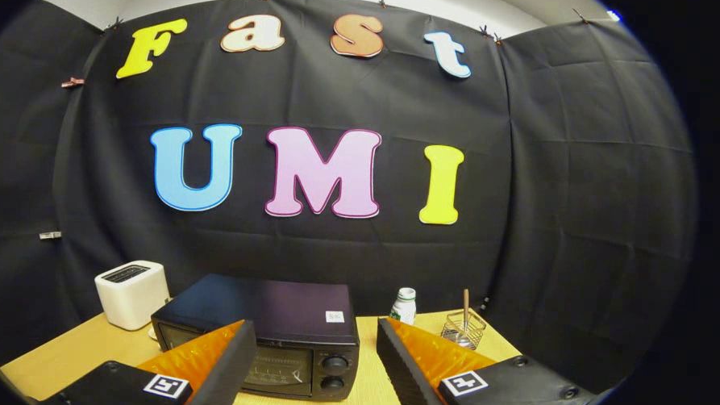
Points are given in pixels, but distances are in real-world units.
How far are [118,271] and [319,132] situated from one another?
2.586 feet

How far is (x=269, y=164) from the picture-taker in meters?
0.781

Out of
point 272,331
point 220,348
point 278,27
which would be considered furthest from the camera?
point 278,27

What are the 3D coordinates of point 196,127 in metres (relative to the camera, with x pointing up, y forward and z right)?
(0.291, 0.714, -0.524)

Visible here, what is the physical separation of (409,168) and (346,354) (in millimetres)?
713

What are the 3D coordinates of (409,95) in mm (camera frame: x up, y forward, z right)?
(450, 896, 197)

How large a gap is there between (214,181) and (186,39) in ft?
2.341

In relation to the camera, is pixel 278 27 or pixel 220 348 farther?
pixel 278 27

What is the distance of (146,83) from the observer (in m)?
0.645

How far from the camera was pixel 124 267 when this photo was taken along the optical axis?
1.655 ft

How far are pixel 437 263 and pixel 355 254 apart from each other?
1.053 ft

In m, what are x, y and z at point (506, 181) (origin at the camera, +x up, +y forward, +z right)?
(0.105, 1.013, 0.637)

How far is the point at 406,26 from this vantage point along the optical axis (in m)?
0.898

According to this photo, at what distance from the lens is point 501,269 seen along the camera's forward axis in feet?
3.278

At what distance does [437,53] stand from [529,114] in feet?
1.654

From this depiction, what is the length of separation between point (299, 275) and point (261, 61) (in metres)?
0.857

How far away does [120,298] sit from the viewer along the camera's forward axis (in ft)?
1.245

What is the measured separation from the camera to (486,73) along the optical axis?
0.999m

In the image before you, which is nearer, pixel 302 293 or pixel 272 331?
pixel 272 331

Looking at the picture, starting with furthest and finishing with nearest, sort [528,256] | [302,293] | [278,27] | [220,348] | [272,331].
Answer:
[528,256] → [278,27] → [302,293] → [272,331] → [220,348]

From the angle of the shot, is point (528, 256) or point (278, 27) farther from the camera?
point (528, 256)

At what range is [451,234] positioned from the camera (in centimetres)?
93.9

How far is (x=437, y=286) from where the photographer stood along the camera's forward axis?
933 millimetres
